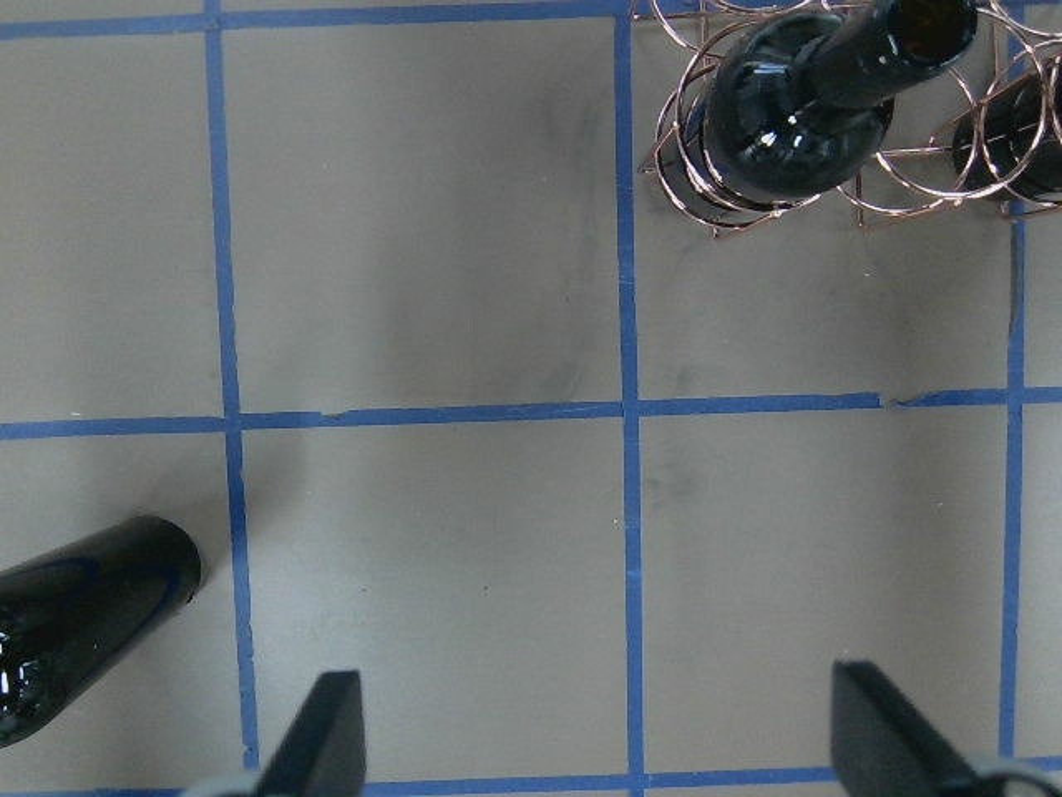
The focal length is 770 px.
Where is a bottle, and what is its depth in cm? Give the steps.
Pixel: (78, 605)
Opposite edges: (27, 563), (113, 663)
Apparent span = √((113 − 27)² + (663 − 563)²) = 132 px
Real span ≈ 6.4 cm
Distance = focal length × real span ÷ apparent span = 770 × 6.4 ÷ 132 = 37.3 cm
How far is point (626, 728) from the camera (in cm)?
48.6
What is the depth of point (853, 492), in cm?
47.5
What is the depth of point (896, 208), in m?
0.461
